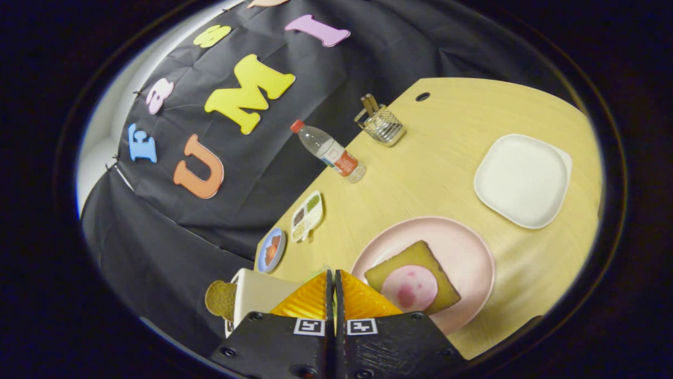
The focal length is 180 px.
In this photo, of the surface at <437, 97> and the surface at <405, 258>, the one closer to the camera is the surface at <405, 258>.
In this image, the depth of the surface at <468, 185> is roughly 21.5 cm.
The surface at <432, 141> appears at a camera distance of 33.5 cm.
The vector from the surface at <468, 185> to the surface at <447, 189> has a length of 3.8 cm.
